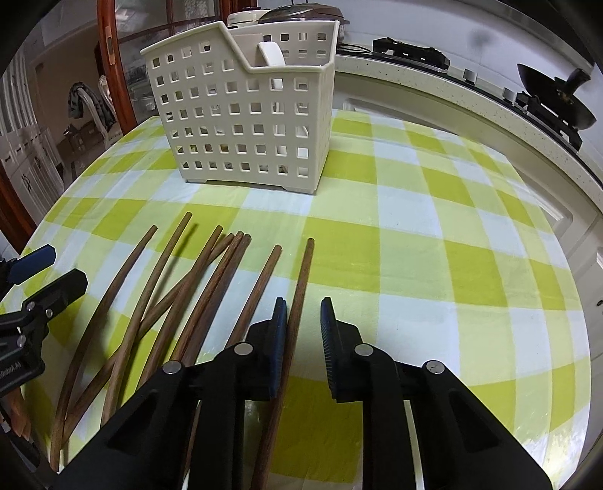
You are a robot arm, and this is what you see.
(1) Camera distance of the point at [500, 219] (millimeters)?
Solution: That's 184 mm.
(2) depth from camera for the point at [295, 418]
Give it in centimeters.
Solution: 9.5 cm.
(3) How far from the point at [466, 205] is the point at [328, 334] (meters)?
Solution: Roughly 0.207 m in a straight line.
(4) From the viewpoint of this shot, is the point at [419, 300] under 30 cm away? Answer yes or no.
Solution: Yes.
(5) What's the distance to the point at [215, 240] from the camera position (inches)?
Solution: Around 6.2 in.
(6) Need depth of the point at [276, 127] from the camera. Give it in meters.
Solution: 0.151 m.
